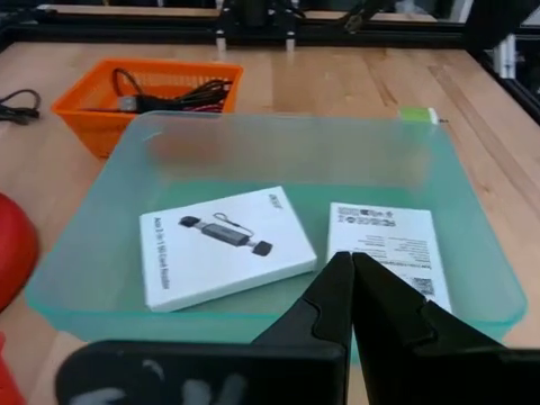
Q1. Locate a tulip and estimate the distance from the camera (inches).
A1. This photo doesn't show any tulip.

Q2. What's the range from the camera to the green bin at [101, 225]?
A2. 9.6 inches.

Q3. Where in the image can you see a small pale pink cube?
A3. I don't see a small pale pink cube.

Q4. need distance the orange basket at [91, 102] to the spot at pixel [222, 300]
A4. 9.7 inches.

